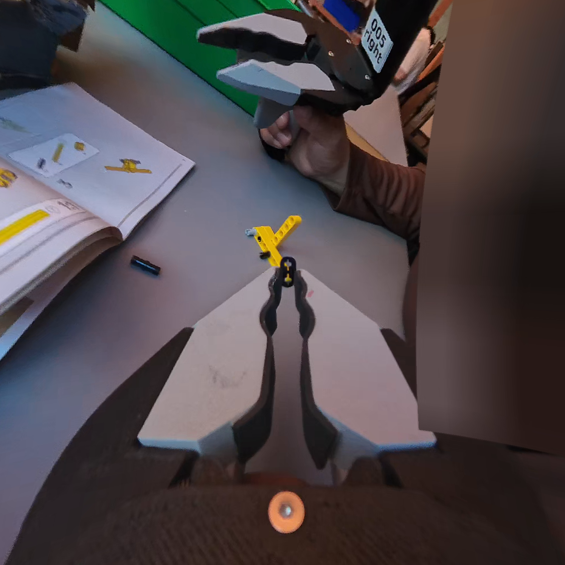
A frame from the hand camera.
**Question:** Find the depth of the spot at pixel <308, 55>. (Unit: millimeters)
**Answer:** 290

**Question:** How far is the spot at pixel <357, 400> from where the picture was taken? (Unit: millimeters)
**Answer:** 71

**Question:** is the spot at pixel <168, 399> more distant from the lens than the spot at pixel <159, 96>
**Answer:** no

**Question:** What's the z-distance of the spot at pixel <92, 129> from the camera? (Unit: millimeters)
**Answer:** 227

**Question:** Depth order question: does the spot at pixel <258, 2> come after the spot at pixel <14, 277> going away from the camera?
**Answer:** yes

